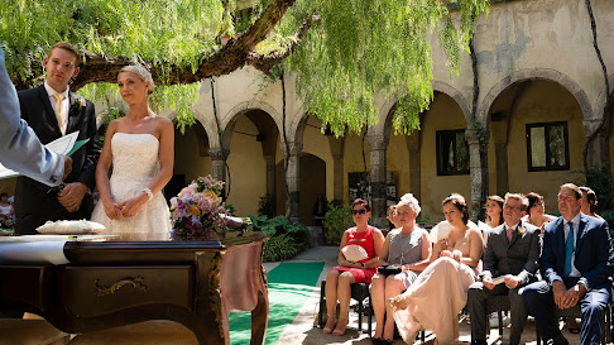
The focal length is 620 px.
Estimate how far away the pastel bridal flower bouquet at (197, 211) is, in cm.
260.5
